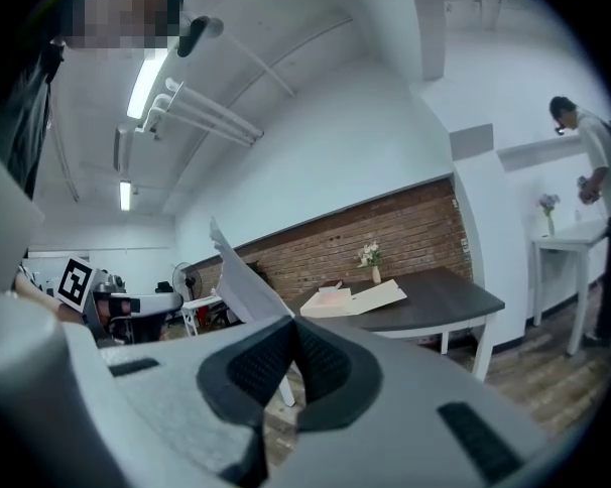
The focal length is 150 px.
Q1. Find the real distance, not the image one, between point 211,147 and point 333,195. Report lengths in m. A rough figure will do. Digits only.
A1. 2.2

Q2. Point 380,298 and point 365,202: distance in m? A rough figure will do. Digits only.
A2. 0.8

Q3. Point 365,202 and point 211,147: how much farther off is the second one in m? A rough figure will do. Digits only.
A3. 0.8

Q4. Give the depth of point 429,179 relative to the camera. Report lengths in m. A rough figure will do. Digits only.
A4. 0.9

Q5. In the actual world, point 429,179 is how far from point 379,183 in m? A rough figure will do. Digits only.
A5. 0.4

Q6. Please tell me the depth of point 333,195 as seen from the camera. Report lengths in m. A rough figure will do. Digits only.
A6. 1.3

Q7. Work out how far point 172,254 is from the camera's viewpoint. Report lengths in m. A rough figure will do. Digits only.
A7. 3.4

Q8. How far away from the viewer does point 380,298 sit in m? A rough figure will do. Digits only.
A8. 0.7

